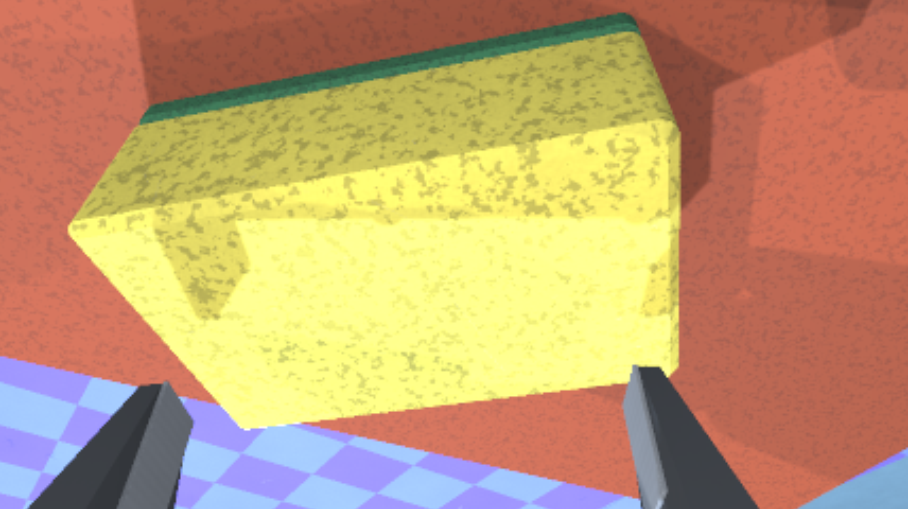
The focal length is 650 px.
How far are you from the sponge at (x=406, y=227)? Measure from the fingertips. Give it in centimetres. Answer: 2.7
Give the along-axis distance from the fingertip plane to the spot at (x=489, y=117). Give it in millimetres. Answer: 24
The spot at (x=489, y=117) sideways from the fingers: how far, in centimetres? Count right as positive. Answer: 1.4
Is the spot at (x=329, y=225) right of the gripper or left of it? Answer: left
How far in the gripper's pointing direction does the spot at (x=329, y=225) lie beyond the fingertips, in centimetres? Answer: 1.4
